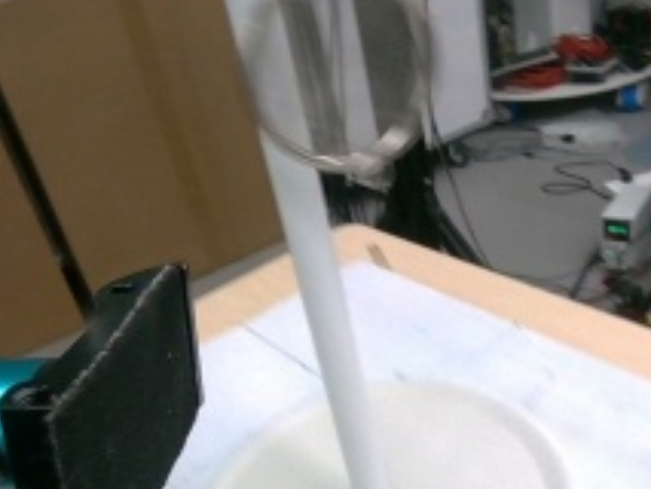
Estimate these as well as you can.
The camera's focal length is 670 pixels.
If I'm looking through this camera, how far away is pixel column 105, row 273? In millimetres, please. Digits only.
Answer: 1984
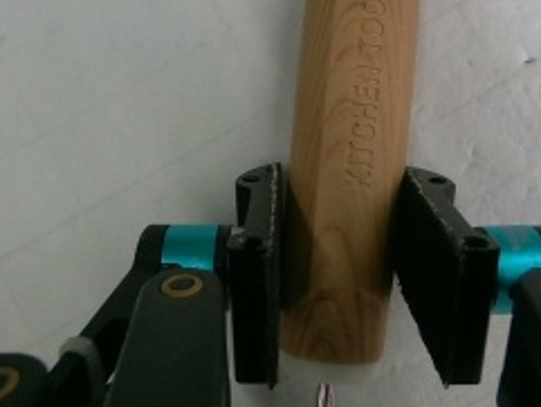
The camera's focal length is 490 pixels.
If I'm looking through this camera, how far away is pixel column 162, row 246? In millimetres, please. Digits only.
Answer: 75
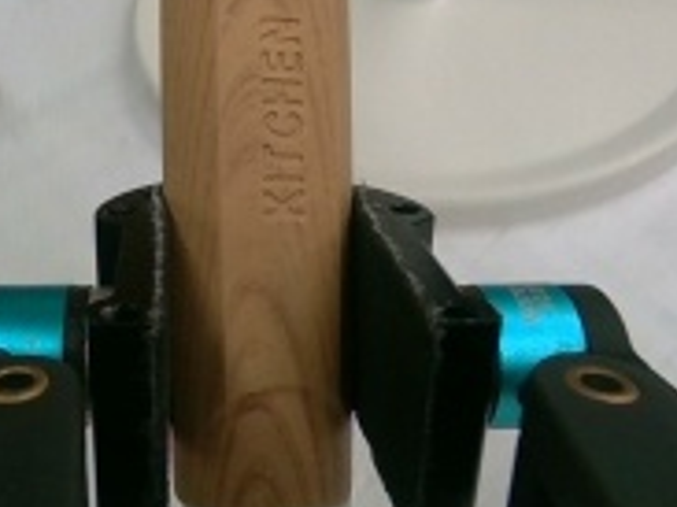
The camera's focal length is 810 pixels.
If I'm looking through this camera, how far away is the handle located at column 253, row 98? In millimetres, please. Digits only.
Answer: 92
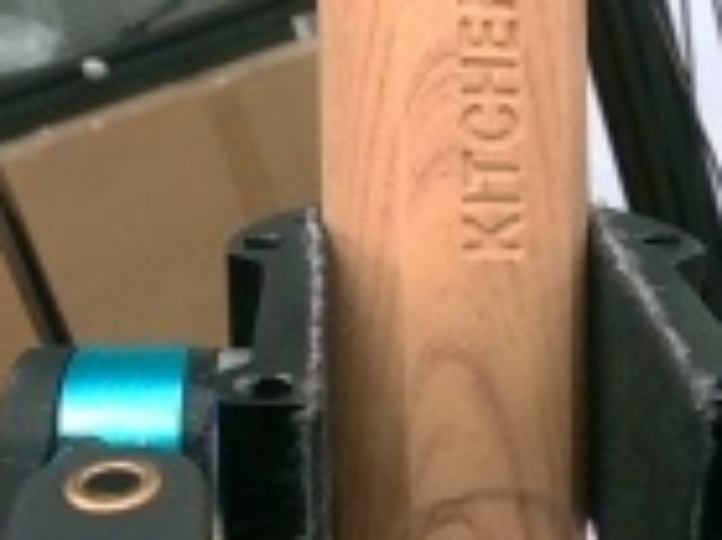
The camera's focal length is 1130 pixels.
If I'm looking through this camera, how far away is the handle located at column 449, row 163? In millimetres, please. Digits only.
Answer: 97
